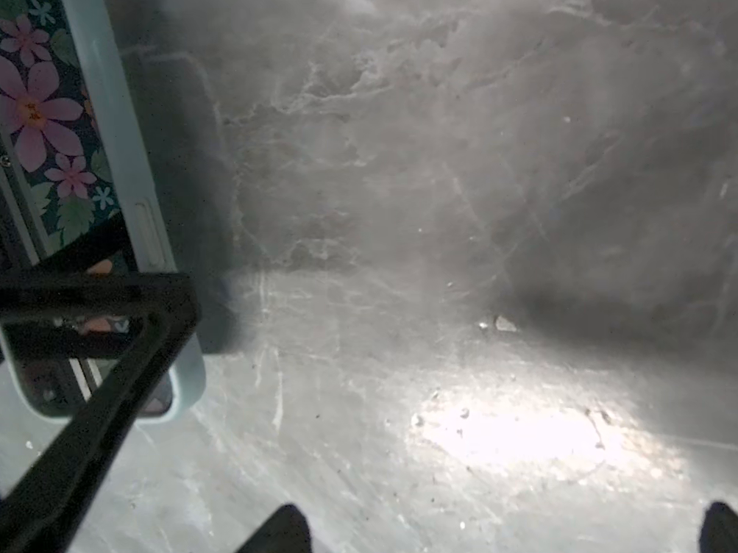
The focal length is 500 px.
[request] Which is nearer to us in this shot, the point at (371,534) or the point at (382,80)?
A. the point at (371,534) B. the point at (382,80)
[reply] B.
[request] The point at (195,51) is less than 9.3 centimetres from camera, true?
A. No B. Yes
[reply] A.
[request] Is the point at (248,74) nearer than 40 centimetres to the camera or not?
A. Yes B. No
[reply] A.
